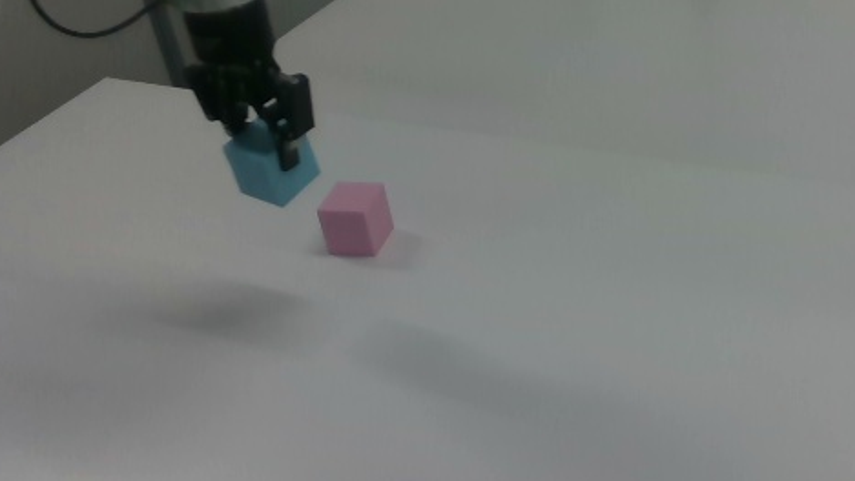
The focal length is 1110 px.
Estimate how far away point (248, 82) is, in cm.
104.2
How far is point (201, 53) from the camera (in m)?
1.018
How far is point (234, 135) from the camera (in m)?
1.102
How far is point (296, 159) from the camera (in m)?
1.088
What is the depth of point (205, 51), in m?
1.013
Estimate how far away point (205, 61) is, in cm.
102.0
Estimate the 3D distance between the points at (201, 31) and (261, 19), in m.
0.055
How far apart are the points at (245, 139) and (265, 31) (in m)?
0.137
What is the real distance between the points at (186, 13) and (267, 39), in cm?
7.6
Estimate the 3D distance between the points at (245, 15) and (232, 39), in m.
0.025
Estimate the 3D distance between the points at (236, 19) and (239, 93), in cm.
9.1
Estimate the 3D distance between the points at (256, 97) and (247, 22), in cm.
7.6
